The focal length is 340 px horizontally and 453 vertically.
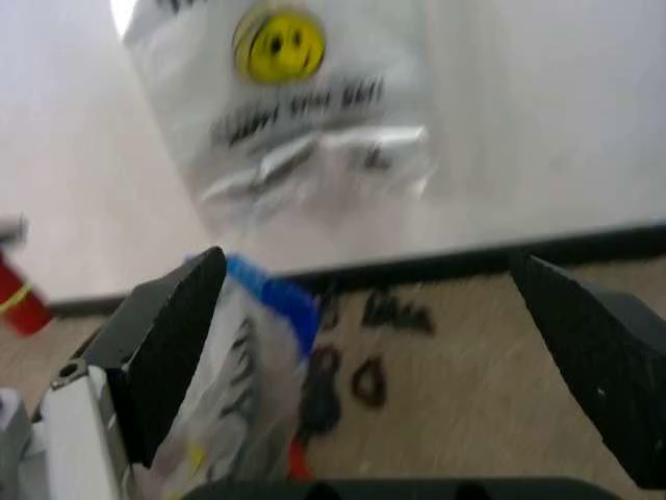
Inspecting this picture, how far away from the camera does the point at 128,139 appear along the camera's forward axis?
0.54 meters

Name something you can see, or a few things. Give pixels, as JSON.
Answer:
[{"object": "garbage bag", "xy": [249, 364]}]

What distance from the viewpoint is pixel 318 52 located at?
0.39m

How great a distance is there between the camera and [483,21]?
0.38 meters

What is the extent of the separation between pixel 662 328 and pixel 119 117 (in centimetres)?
62.1

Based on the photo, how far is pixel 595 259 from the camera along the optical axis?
1.723ft

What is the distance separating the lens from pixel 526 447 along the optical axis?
1.400 ft

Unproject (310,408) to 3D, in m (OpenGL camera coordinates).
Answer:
(-0.030, -0.189, -0.547)

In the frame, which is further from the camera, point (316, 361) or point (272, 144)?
point (316, 361)

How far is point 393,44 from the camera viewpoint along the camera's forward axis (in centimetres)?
35.3

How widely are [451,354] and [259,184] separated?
349 mm

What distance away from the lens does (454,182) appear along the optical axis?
49.6 centimetres

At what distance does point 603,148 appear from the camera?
43.8 centimetres

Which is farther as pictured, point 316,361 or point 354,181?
point 316,361

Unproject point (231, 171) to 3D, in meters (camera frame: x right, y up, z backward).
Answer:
(-0.134, 0.084, -0.463)

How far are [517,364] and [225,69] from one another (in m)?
0.50

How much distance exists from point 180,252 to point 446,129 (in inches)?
20.17

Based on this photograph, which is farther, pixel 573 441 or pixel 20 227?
pixel 20 227
